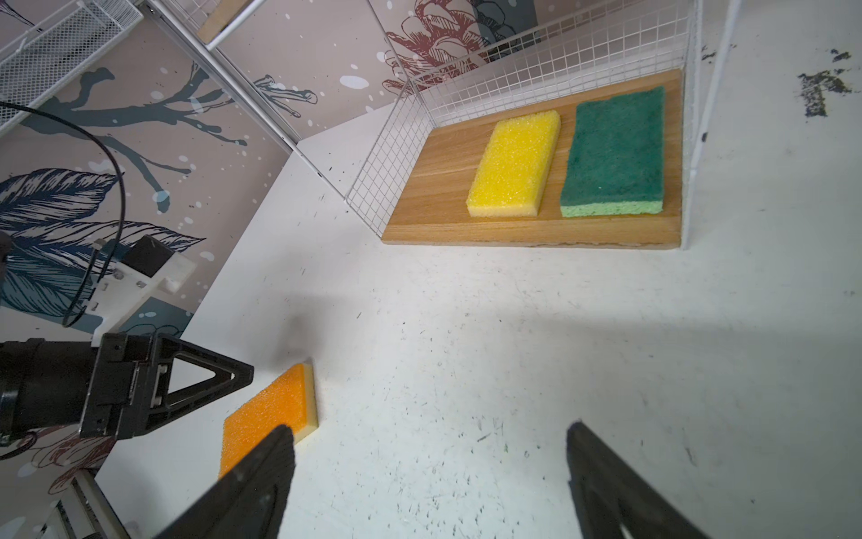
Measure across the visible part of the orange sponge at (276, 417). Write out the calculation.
True span ≈ 12.3 cm
Endpoints: (221, 459), (314, 390)
Span in the image = √((314 - 221)² + (459 - 390)²) = 116 px
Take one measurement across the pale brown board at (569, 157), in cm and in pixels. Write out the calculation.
True span ≈ 28.7 cm
Endpoints: (419, 156), (681, 159)
Span in the image = √((681 - 419)² + (159 - 156)²) = 262 px
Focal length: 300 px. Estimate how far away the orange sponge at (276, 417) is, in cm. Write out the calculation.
Distance = focal length · true span / span in the image = 300 · 12.3 / 116 = 31.8 cm
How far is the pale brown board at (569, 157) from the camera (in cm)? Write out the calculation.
Distance = focal length · true span / span in the image = 300 · 28.7 / 262 = 32.9 cm
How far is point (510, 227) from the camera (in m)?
0.288
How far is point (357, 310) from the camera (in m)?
0.360
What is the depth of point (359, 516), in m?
0.242
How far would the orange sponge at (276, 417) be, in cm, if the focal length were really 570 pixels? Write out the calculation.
Distance = focal length · true span / span in the image = 570 · 12.3 / 116 = 60.4 cm
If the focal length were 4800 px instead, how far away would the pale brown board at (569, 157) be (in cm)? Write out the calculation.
Distance = focal length · true span / span in the image = 4800 · 28.7 / 262 = 525.8 cm
